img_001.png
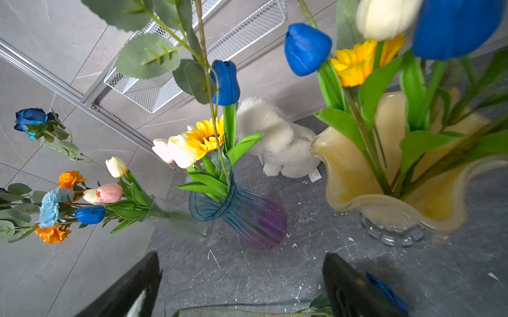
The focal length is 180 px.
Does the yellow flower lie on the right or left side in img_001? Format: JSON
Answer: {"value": "right"}
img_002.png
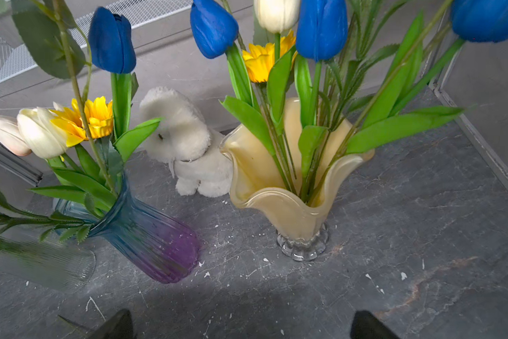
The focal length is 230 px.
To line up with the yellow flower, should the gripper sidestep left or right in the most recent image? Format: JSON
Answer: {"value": "left"}
